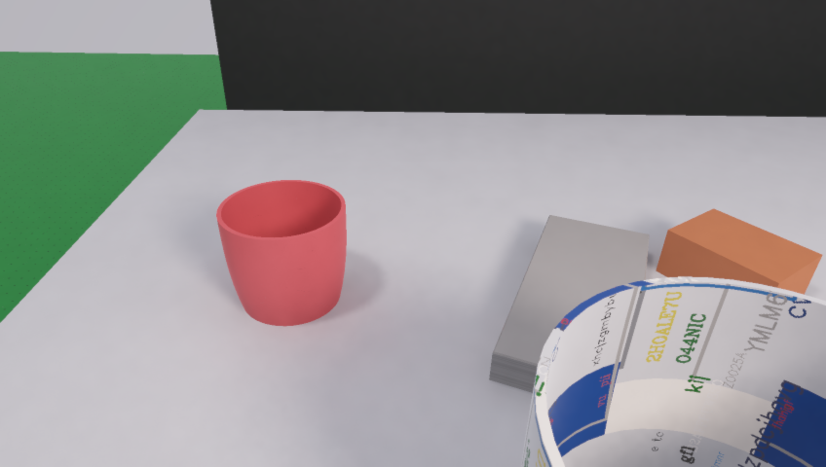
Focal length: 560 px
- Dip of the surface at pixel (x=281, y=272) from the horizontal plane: 87°
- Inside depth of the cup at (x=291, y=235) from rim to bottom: 62mm
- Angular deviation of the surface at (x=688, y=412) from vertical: 4°
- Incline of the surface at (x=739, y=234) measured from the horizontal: 0°
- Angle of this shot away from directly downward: 59°
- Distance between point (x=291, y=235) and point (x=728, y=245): 288mm
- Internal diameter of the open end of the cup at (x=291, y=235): 70mm
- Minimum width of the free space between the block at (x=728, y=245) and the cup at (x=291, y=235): 217mm
